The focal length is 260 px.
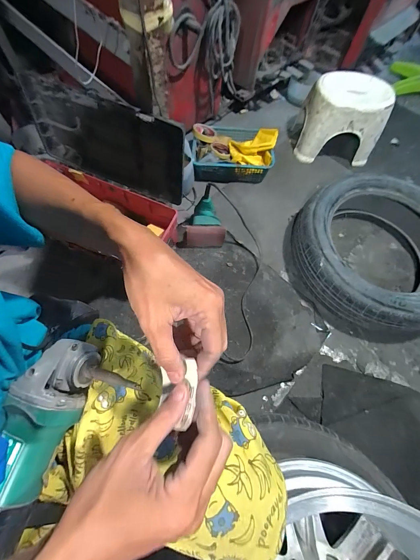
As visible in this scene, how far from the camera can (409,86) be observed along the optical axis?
4.239ft

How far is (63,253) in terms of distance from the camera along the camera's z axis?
84.9cm

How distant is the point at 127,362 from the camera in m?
0.341

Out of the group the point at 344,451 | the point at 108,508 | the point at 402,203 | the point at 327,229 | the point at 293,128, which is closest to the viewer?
the point at 108,508

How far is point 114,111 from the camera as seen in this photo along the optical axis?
0.568 metres

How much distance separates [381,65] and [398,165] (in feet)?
2.343

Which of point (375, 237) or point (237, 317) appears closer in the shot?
point (237, 317)

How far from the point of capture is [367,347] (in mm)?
774

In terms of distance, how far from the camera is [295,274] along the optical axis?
2.793 feet

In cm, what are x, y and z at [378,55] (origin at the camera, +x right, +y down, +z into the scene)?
(89.5, -119.1, 135.6)

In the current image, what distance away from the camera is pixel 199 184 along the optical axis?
104.7cm

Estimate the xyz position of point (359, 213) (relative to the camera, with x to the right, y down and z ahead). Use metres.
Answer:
(0.555, -0.246, 0.950)

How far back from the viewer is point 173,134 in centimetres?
53.8

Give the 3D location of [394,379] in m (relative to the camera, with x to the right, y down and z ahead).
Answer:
(0.528, 0.285, 0.733)

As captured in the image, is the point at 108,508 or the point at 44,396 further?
the point at 44,396

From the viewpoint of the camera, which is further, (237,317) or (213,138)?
(213,138)

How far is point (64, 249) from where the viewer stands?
854 millimetres

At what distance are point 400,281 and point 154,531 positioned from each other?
984mm

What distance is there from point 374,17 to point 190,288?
157.3 centimetres

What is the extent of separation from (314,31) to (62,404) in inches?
68.47

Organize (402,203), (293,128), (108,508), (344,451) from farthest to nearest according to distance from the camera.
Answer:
1. (293,128)
2. (402,203)
3. (344,451)
4. (108,508)

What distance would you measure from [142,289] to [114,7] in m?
0.923

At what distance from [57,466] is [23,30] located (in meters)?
1.183
